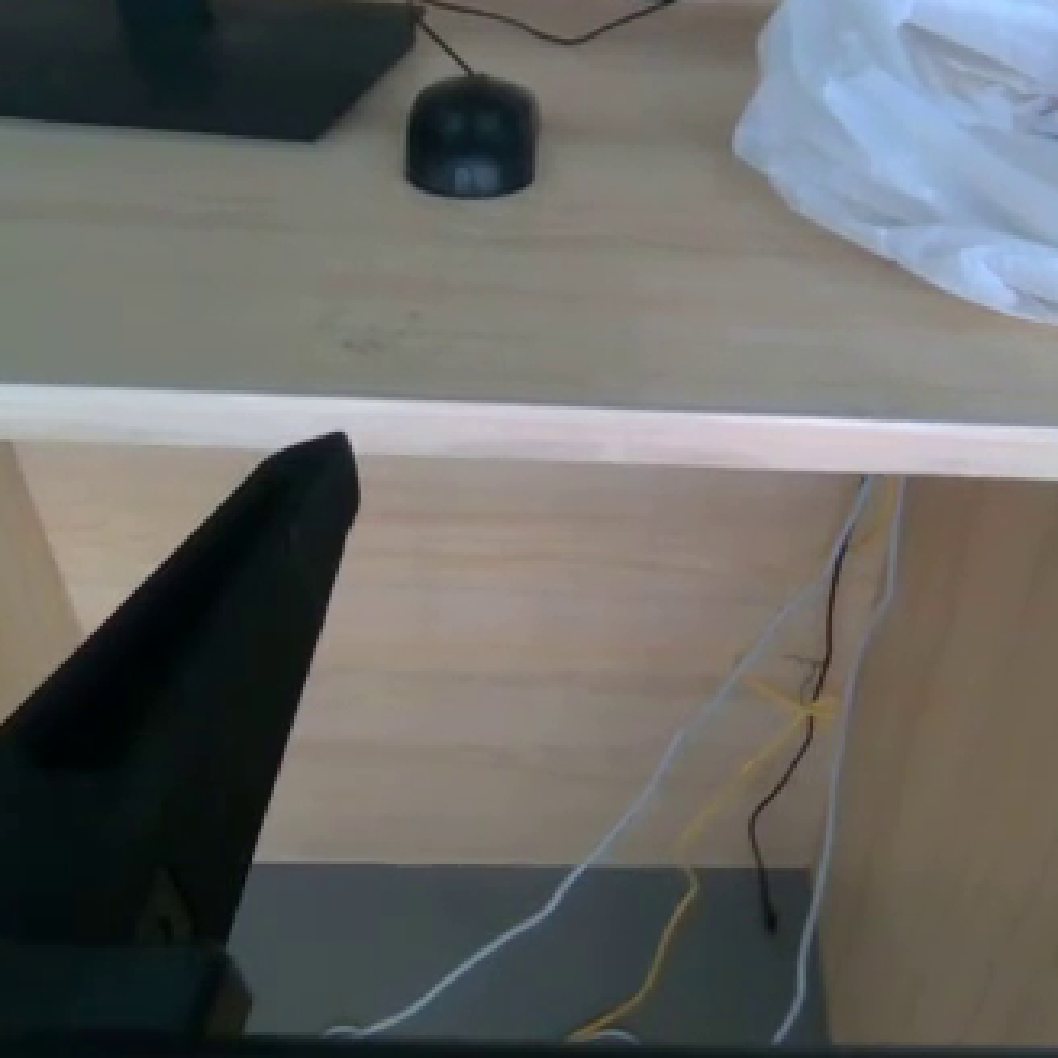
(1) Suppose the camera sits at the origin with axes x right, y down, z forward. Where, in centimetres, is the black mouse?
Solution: -8.3, -15.0, 42.0
